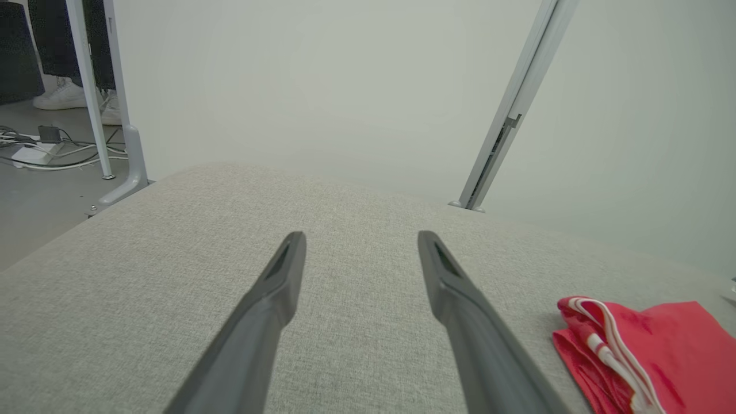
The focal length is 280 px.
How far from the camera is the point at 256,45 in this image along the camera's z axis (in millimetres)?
692

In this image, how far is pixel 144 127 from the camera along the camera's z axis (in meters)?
0.823

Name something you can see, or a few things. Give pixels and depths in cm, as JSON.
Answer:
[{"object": "table", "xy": [361, 241], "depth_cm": 31.7}]

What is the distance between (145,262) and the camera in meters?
0.237

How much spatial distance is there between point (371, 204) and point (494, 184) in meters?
0.542

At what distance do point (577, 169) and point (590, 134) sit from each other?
9.8 centimetres

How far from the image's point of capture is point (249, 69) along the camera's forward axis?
0.721m

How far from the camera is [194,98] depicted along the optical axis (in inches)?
30.24

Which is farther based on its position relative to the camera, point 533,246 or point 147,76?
point 147,76

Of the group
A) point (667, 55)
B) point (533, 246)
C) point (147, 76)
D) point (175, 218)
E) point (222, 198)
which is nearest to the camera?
point (175, 218)

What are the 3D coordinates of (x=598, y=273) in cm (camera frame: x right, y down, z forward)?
(30.5, 7.0, 36.3)

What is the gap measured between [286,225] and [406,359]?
7.48 inches

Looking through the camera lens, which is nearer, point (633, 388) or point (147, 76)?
point (633, 388)

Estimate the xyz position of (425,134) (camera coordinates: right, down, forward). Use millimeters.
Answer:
(155, -234, 759)

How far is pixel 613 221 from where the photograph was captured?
0.818 meters

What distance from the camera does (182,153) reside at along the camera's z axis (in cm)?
85.3

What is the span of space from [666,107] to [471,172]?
0.491 meters

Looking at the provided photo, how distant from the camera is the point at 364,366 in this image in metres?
0.193
